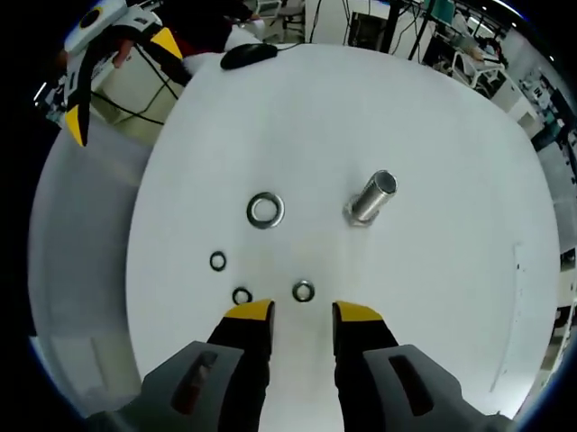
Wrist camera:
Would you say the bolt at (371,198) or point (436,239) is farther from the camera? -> point (436,239)
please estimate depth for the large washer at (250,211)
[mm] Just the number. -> 176
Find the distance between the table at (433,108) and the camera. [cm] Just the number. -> 22.1
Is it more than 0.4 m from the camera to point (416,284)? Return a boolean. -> false
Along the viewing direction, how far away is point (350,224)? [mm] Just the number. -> 170
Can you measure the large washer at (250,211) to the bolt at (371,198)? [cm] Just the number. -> 10.8
